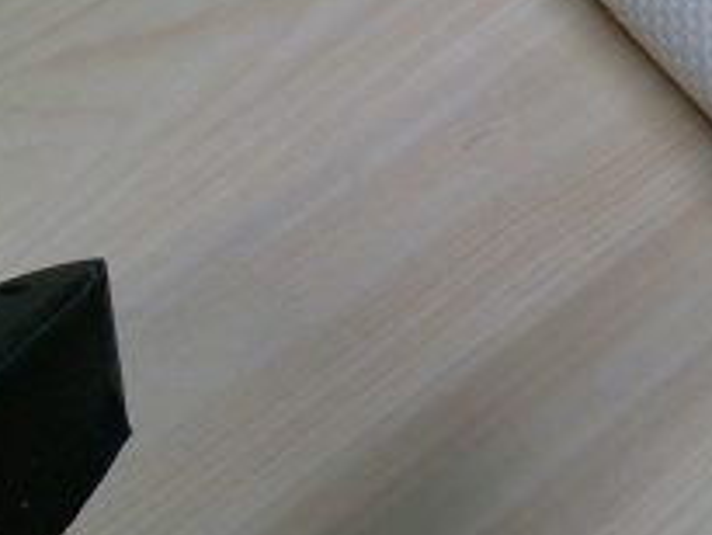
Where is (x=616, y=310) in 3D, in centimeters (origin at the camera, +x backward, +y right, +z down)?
(-17.3, 6.2, 1.0)

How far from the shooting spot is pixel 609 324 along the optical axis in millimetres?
173

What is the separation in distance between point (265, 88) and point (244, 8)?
0.96 inches

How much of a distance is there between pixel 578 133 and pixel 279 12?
84mm

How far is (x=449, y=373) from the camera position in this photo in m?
0.171

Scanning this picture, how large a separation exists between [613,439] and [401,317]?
0.182ft

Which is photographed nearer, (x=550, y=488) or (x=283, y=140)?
(x=550, y=488)

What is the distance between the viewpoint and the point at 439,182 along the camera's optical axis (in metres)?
0.185

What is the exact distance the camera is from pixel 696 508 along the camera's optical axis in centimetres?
15.9

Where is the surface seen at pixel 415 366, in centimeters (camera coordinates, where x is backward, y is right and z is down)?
(-17.1, 1.4, 2.3)

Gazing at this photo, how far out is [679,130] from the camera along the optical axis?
0.615 feet

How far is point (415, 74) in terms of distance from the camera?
0.194 metres

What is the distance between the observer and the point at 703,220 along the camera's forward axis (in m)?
0.180

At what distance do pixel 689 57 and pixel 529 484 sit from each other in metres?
0.115

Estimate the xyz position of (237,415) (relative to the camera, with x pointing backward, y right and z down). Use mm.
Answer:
(-169, -25, 33)

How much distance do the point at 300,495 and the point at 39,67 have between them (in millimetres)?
124

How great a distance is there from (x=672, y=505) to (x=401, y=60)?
0.414ft

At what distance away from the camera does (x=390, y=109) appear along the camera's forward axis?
0.192 meters

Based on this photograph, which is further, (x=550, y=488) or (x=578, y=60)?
(x=578, y=60)

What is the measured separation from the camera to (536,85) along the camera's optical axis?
7.58 inches
